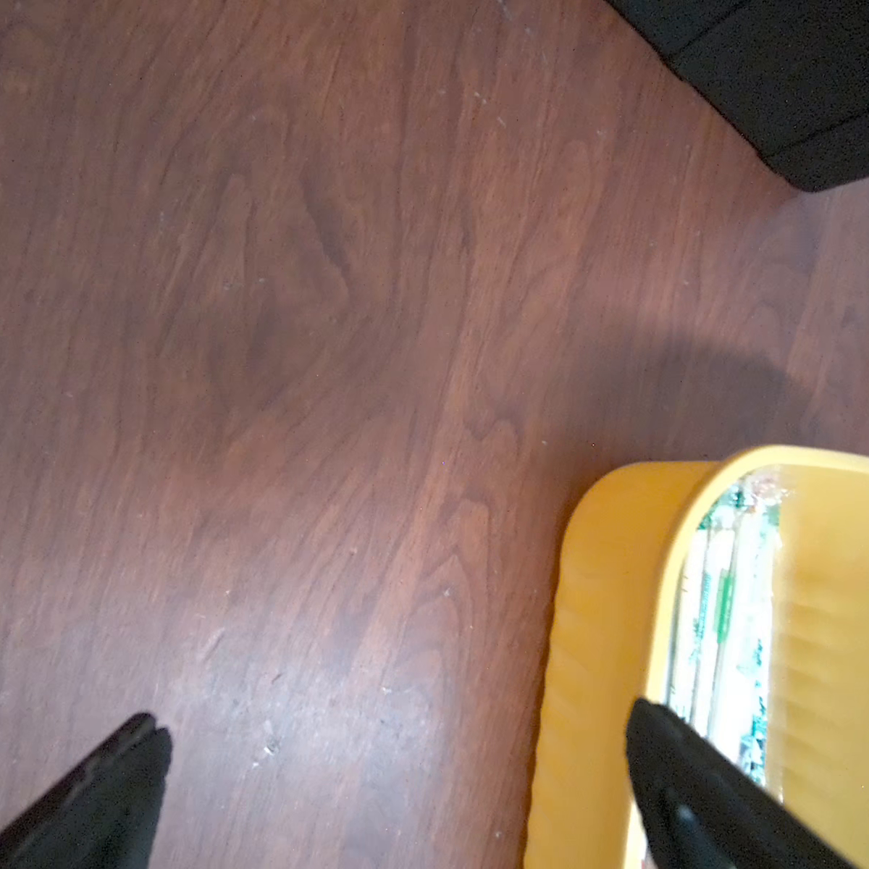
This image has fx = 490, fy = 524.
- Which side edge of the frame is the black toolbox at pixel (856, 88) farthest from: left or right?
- Left.
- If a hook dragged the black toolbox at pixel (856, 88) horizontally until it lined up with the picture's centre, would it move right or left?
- Left.
